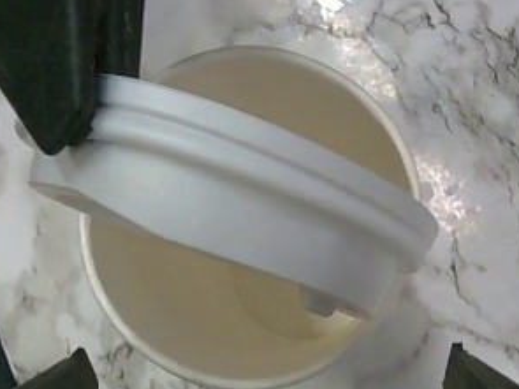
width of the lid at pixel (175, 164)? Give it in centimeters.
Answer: 2.2 cm.
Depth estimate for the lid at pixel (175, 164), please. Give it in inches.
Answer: 4.3 in.
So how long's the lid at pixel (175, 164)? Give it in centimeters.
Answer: 6.5 cm.
